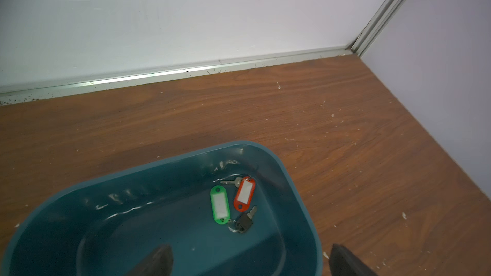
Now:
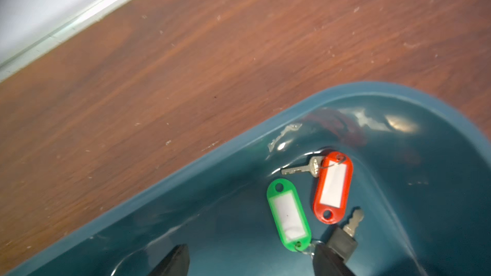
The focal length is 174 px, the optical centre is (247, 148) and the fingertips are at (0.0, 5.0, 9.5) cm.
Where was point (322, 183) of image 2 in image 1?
[239, 190]
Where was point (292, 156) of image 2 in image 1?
[226, 174]
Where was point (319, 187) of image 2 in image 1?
[238, 192]
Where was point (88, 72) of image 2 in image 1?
[116, 109]
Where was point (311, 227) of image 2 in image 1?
[231, 212]
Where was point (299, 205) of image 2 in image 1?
[227, 200]
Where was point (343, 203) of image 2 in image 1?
[249, 202]
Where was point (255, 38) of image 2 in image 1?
[219, 118]
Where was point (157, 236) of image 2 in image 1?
[139, 206]
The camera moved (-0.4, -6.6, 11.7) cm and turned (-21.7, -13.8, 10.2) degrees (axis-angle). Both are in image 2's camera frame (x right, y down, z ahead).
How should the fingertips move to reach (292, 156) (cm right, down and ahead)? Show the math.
In image 1: (226, 174)
Lens distortion: small, but non-square pixels can throw off triangulation
Depth ≈ 12.5 cm
Right of the camera = (x - centre x) × depth / focal length = (292 - 247) × 12.5 / 174 = 3.2 cm
Down from the camera = (y - centre y) × depth / focal length = (156 - 148) × 12.5 / 174 = 0.6 cm
From the fingertips = (right, down, depth) - fingertips = (3.2, 0.6, 12.5) - (0.0, 5.0, 9.5) = (3.2, -4.4, 3.0) cm
If I closed now, would that point be between the fingertips? no
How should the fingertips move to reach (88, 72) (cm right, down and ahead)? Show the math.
In image 1: (116, 109)
Lens distortion: small
Corrected for the turn = (116, 109) rotated by (21.7, 13.8, -10.2) degrees = (150, 64)
Shift in x = 150 - 88 = 62 px
Pixels from centre = 150 - 247 = -97 px
Depth = (focal length × move right - pixels from centre × move ahead) / shift = (174 × (-0.4) - (-97) × 11.7) / 62 = (-69.6 - (-1134.9)) / 62 = 1065.3 / 62 = 17.2 cm
Right of the camera ≈ -15.7 cm
Down from the camera ≈ -7.1 cm
From the fingertips = (right, down, depth) - fingertips = (-15.7, -7.1, 17.2) - (0.0, 5.0, 9.5) = (-15.7, -12.1, 7.7) cm
If I closed now, would that point be between the fingertips? no
